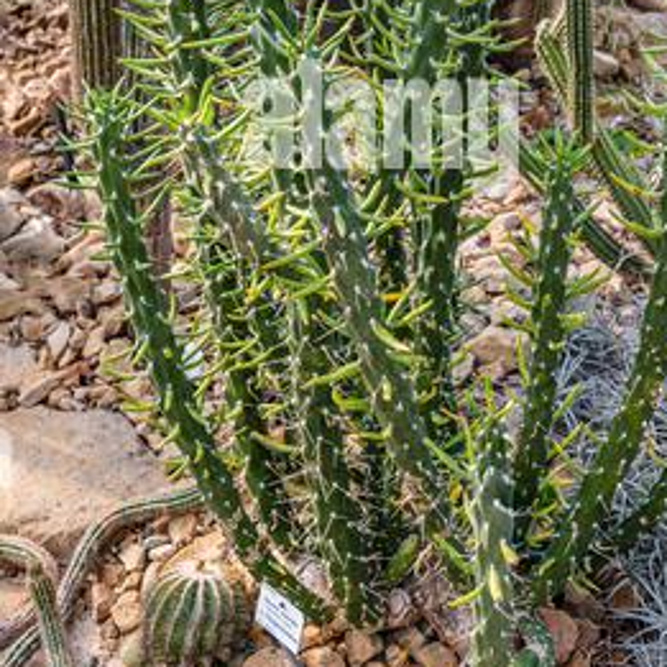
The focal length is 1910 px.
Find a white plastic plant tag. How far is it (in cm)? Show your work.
Pixel: (279, 619)
Edges: (261, 586), (297, 652)
Span in the image = sqrt((297 - 261)**2 + (652 - 586)**2) = 75 px
True span ~ 7.6 cm
Distance from the camera = focal length * true span / span in the image = 1910 * 7.6 / 75 = 193.5 cm
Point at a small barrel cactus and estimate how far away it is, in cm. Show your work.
Pixel: (195, 614)
Edges: (146, 650), (241, 583)
Span in the image = sqrt((241 - 146)**2 + (650 - 583)**2) = 116 px
True span ~ 11.9 cm
Distance from the camera = focal length * true span / span in the image = 1910 * 11.9 / 116 = 195.9 cm
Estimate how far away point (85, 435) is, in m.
2.403
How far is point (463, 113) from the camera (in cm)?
177.4
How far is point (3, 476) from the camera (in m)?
2.339
